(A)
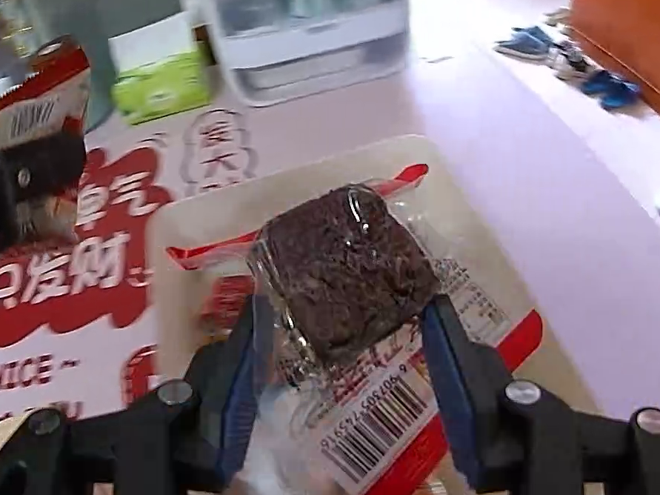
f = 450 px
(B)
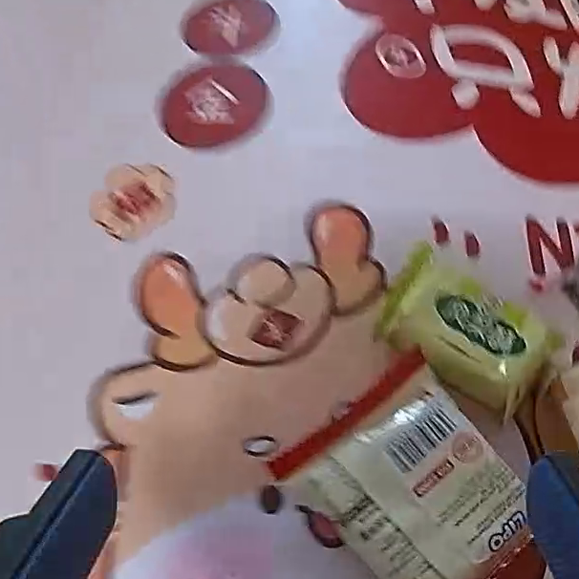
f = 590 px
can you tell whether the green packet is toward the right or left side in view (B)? right
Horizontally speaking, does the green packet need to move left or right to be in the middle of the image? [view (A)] right
